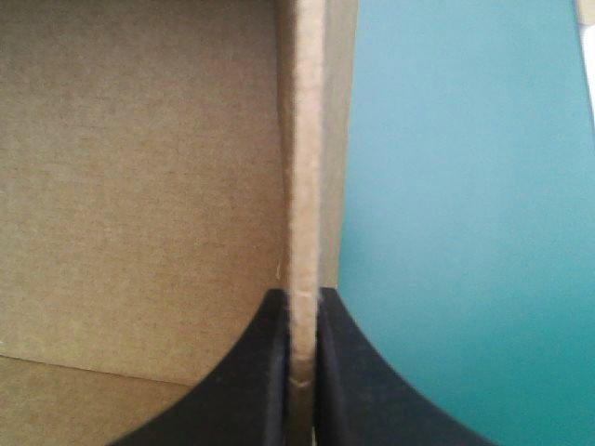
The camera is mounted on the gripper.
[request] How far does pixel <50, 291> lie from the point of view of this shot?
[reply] About 223 mm
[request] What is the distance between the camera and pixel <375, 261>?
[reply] About 268 mm
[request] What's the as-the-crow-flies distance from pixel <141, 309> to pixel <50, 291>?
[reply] About 46 mm
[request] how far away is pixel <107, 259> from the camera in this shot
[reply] About 214 mm
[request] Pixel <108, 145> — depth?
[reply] About 200 mm
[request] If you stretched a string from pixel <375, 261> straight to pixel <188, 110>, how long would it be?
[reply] About 140 mm
